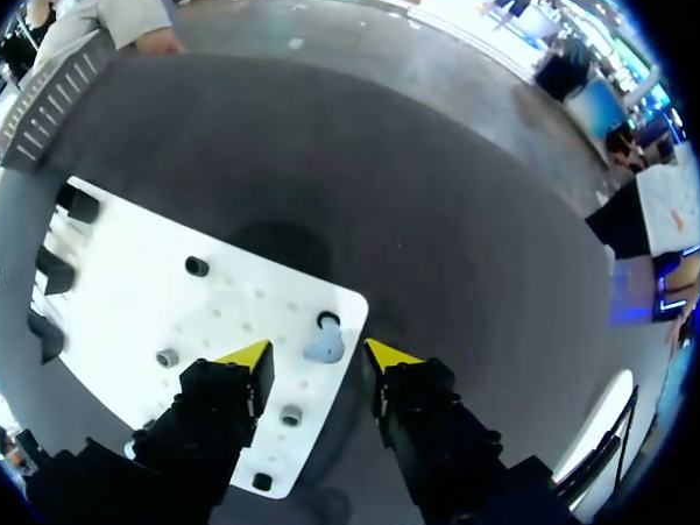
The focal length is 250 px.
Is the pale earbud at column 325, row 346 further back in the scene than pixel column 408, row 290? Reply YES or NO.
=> NO.
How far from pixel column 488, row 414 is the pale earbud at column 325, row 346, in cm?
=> Approx. 15.1 centimeters.
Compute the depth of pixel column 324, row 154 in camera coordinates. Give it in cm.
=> Approx. 15.3 centimeters.
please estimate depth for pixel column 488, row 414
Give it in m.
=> Approx. 0.141 meters.
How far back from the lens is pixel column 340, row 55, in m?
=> Approx. 0.180 meters.
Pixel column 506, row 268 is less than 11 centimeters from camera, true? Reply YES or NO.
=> NO.
